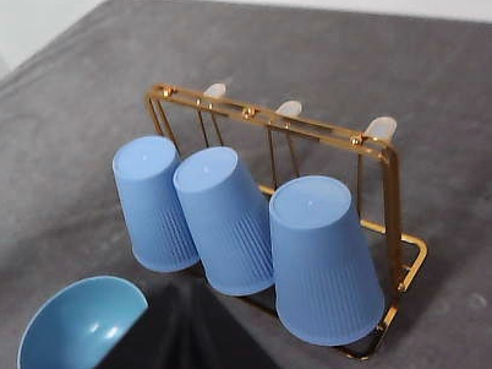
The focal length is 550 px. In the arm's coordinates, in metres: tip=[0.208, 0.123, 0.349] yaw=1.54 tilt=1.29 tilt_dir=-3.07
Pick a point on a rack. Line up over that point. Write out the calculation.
Rack: pixel (271, 115)
Spot straight below the gripper: below the picture
Gap right in the picture ≈ 0.023 m
Gap up in the picture ≈ 0.275 m
Picture right, in the arm's axes = (cos(yaw), sin(yaw)) = (cos(1.54), sin(1.54)) = (0.031, 1.000)
Picture up, in the arm's axes = (-sin(yaw), cos(yaw)) = (-1.000, 0.031)
Move = gap right × picture right + gap up × picture up = 0.023 × (0.031, 1.000) + 0.275 × (-1.000, 0.031) = (-0.274, 0.032) m
Goal = tip + move = (0.208, 0.123) + (-0.274, 0.032) = (-0.066, 0.155) m
Length of the move = √((-0.274)² + 0.032²) = 0.276 m
Lined up to begin with (within 0.02 m)? 0.276 ≥ 0.02, so no
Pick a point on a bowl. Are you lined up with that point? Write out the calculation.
Bowl: pixel (81, 336)
Spot straight below the gripper: below the picture
Gap right in the picture ≈ -0.197 m
Gap up in the picture ≈ 0.227 m
Picture right, in the arm's axes = (cos(yaw), sin(yaw)) = (cos(1.54), sin(1.54)) = (0.031, 1.000)
Picture up, in the arm's axes = (-sin(yaw), cos(yaw)) = (-1.000, 0.031)
Move = gap right × picture right + gap up × picture up = -0.197 × (0.031, 1.000) + 0.227 × (-1.000, 0.031) = (-0.233, -0.190) m
Goal = tip + move = (0.208, 0.123) + (-0.233, -0.190) = (-0.025, -0.067) m
Length of the move = √((-0.233)² + (-0.190)²) = 0.301 m
Lined up (within 0.02 m)? 0.301 ≥ 0.02, so no
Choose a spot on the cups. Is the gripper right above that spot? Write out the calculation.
Cups: pixel (322, 258)
Spot straight below the gripper: below the picture
Gap right in the picture ≈ 0.034 m
Gap up in the picture ≈ 0.173 m
Picture right, in the arm's axes = (cos(yaw), sin(yaw)) = (cos(1.54), sin(1.54)) = (0.031, 1.000)
Picture up, in the arm's axes = (-sin(yaw), cos(yaw)) = (-1.000, 0.031)
Move = gap right × picture right + gap up × picture up = 0.034 × (0.031, 1.000) + 0.173 × (-1.000, 0.031) = (-0.172, 0.039) m
Goal = tip + move = (0.208, 0.123) + (-0.172, 0.039) = (0.036, 0.162) m
Length of the move = √((-0.172)² + 0.039²) = 0.176 m
Lined up (within 0.02 m)? 0.176 ≥ 0.02, so no
